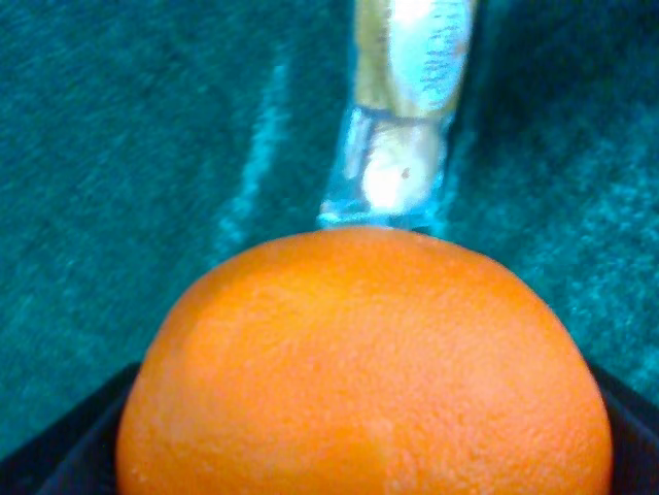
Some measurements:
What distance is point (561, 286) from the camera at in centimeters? 27.2
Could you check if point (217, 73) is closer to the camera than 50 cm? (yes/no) Yes.
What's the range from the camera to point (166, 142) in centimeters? 24.9
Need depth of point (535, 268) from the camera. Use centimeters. 26.8
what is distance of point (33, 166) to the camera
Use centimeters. 25.2
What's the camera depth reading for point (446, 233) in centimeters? 26.2
